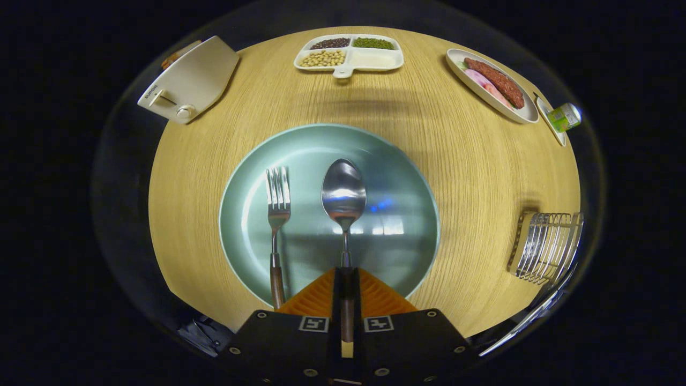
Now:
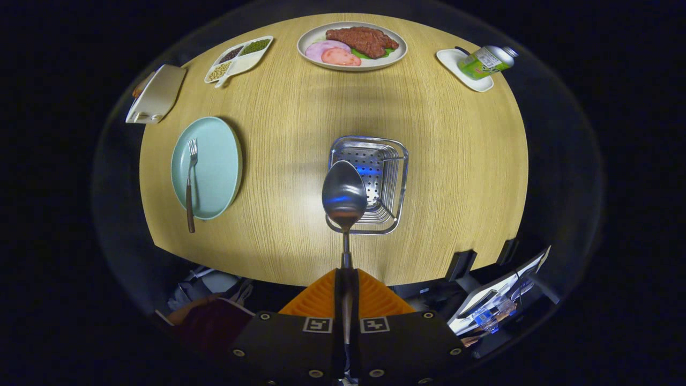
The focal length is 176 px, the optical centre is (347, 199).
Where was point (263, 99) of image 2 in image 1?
[436, 125]
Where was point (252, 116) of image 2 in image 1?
[425, 147]
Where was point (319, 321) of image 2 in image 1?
on the gripper
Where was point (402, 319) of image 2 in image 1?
on the gripper
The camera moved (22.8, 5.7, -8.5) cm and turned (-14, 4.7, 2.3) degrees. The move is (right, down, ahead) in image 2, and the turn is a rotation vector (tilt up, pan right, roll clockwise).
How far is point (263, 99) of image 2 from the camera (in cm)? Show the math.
In image 1: (436, 125)
Lens distortion: too large to triangulate
Depth by eye: about 22.9 cm
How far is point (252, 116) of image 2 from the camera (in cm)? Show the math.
In image 1: (425, 147)
Lens distortion: too large to triangulate
Depth by eye: about 23.6 cm
